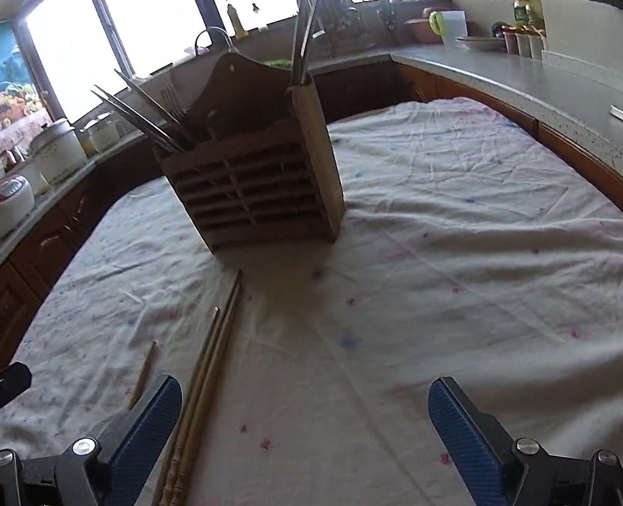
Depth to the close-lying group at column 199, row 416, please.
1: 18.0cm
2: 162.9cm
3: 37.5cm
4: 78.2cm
1
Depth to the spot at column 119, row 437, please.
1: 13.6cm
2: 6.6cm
2
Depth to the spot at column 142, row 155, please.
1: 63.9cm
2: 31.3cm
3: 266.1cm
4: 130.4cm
4
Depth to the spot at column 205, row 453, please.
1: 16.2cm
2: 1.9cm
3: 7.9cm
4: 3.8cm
1
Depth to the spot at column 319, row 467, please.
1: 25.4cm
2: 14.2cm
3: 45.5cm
2
